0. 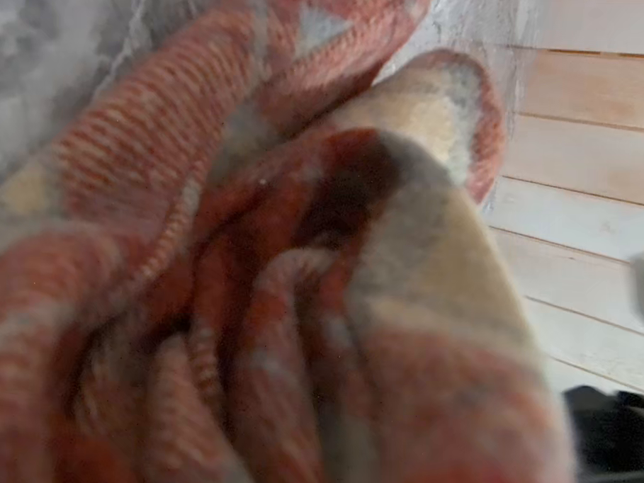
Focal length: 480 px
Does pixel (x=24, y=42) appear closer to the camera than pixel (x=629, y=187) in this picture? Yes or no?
Yes

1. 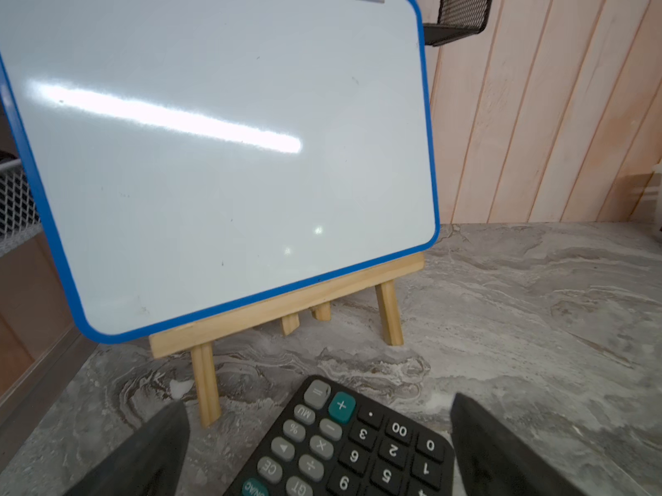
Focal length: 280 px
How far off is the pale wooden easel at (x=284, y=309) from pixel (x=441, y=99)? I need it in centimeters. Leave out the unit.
39.7

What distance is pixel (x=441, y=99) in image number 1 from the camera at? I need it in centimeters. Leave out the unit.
43.3

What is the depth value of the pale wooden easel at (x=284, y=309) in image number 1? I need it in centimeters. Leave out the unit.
20.1

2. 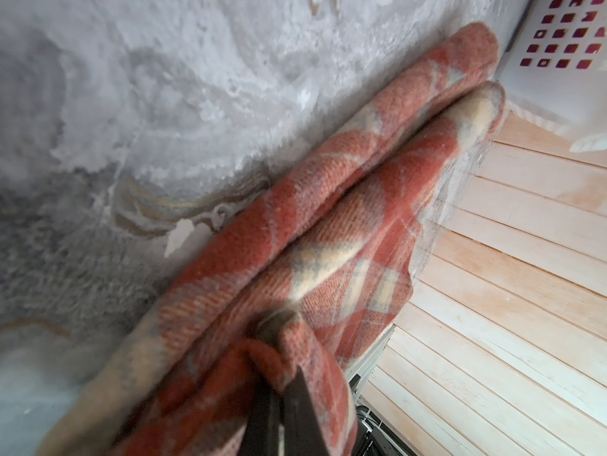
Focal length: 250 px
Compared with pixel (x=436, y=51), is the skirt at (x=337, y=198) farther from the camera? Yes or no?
No

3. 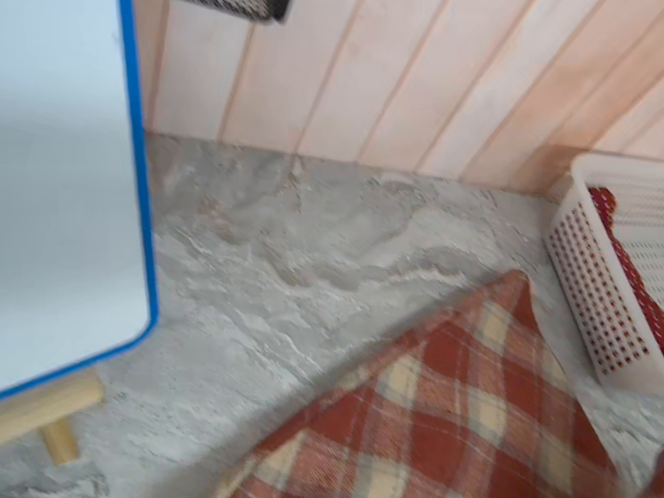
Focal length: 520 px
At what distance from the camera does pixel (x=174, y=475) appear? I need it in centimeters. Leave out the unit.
37.1

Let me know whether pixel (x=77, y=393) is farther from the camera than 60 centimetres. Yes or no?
No

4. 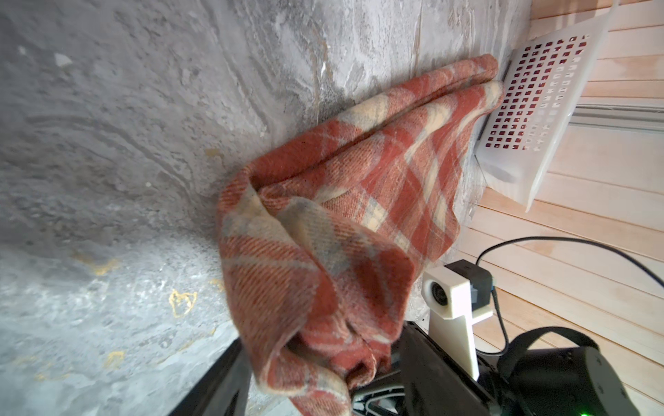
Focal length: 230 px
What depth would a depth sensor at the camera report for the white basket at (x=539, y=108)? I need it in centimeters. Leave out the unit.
35.2

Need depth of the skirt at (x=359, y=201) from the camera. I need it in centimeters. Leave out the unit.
18.4

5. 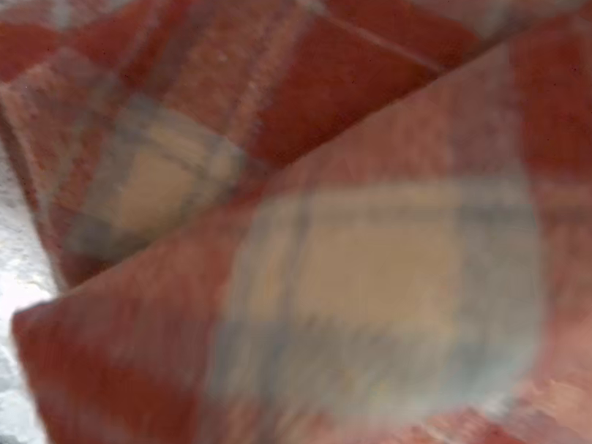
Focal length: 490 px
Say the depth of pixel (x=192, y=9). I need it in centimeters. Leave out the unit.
10.1

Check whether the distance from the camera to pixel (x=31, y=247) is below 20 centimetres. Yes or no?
Yes

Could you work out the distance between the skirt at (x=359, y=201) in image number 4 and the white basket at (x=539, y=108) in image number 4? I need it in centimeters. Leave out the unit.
36.9

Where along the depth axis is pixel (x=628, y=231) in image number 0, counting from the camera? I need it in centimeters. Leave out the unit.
61.1

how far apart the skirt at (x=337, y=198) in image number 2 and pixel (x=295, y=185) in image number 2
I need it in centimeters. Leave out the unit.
2.2

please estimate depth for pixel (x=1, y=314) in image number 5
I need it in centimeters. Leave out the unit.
13.5

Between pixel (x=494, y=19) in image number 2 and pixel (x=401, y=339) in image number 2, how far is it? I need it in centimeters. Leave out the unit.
68.8

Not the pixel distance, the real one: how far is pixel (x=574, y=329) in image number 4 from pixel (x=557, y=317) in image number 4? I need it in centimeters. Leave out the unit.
3.2

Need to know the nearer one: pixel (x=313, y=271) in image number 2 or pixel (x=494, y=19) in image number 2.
pixel (x=313, y=271) in image number 2

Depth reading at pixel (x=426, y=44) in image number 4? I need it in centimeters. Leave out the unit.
20.7

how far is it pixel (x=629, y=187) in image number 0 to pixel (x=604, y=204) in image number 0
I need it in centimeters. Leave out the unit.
2.7

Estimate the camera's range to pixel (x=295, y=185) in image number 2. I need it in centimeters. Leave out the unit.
8.8

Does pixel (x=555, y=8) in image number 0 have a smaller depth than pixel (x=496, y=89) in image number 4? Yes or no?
No

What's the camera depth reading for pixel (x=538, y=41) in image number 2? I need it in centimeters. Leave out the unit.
25.4

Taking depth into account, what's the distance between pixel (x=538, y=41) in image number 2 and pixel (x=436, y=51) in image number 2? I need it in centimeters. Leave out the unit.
20.8

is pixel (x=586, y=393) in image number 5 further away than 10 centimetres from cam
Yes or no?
Yes

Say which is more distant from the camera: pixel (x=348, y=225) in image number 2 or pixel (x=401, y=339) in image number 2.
pixel (x=401, y=339) in image number 2

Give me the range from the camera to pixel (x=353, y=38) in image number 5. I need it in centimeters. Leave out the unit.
11.6

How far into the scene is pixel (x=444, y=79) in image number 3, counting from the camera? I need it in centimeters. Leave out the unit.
48.9

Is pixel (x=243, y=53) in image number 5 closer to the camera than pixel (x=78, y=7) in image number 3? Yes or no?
Yes

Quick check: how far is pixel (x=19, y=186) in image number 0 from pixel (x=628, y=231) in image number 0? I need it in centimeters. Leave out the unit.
65.9

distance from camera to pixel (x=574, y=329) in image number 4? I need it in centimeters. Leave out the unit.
53.6

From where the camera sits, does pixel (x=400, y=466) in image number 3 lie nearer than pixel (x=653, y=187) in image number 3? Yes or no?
Yes

